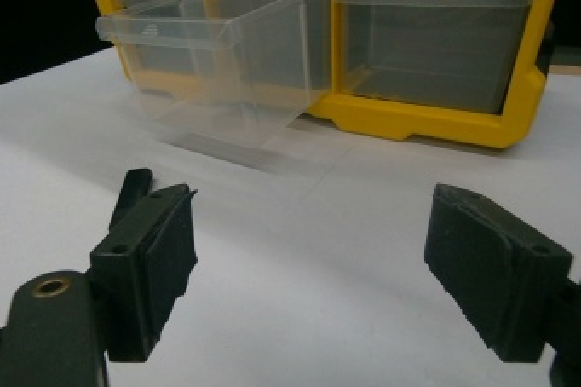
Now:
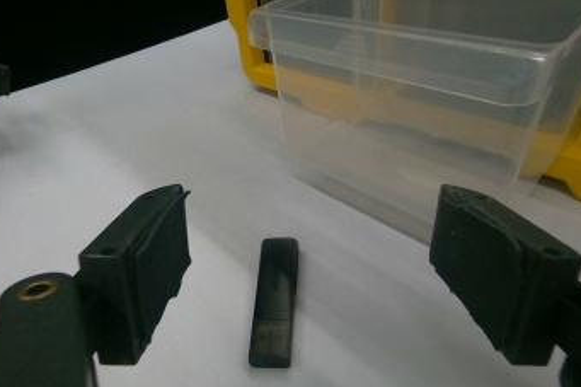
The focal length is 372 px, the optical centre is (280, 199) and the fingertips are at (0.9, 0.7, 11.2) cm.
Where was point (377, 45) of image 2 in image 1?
[163, 29]
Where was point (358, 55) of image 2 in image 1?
[153, 35]
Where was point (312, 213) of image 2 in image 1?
[167, 158]
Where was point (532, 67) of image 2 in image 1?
[223, 27]
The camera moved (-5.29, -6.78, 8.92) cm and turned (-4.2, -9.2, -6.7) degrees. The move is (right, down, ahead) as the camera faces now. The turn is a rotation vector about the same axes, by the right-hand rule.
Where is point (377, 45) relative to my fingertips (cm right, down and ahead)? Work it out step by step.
Match in image 1: (163, 29)
Lens distortion: small
With the camera's turn undone = (163, 29) rotated by (4.2, 9.2, 6.7) degrees = (245, -8)
Shift in x = 245 - 377 = -132 px
Pixels from centre = 245 - 280 = -35 px
Depth = (focal length * move right - pixels from centre * move ahead) / shift = (372 * (-5.29) - (-35) * 8.92) / (-132) = (-1967.88 - (-312.2)) / (-132) = -1655.68 / (-132) = 12.5 cm
Right of the camera = (x - centre x) * depth / focal length = (377 - 280) * 12.5 / 372 = 3.3 cm
Down from the camera = (y - centre y) * depth / focal length = (45 - 199) * 12.5 / 372 = -5.2 cm
From the fingertips = (right, down, depth) - fingertips = (3.3, -5.2, 12.5) - (0.9, 0.7, 11.2) = (2.4, -5.9, 1.3) cm
Would closing now pinch that exact spot? no
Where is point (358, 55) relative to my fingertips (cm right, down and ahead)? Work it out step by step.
Match in image 1: (153, 35)
Lens distortion: small
With the camera's turn undone = (153, 35) rotated by (4.2, 9.2, 6.7) degrees = (235, -2)
Shift in x = 235 - 358 = -123 px
Pixels from centre = 235 - 280 = -45 px
Depth = (focal length * move right - pixels from centre * move ahead) / shift = (372 * (-5.29) - (-45) * 8.92) / (-123) = (-1967.88 - (-401.4)) / (-123) = -1566.48 / (-123) = 12.7 cm
Right of the camera = (x - centre x) * depth / focal length = (358 - 280) * 12.7 / 372 = 2.7 cm
Down from the camera = (y - centre y) * depth / focal length = (55 - 199) * 12.7 / 372 = -4.9 cm
From the fingertips = (right, down, depth) - fingertips = (2.7, -4.9, 12.7) - (0.9, 0.7, 11.2) = (1.8, -5.6, 1.5) cm
Would closing now pinch that exact spot? no
